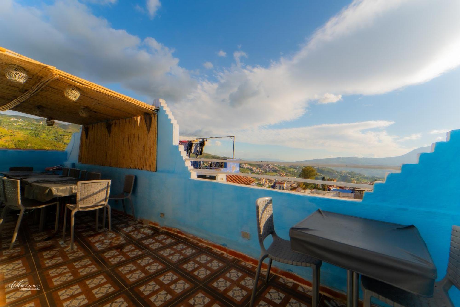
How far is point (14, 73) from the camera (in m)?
2.342
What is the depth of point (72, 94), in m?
2.938
